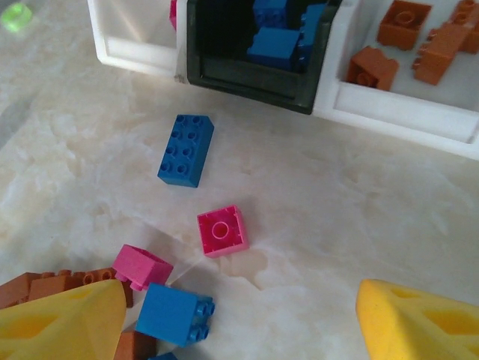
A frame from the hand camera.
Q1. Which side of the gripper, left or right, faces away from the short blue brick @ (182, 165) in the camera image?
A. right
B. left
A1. A. right

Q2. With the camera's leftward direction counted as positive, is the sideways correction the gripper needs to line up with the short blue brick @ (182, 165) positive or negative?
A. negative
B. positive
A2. B. positive

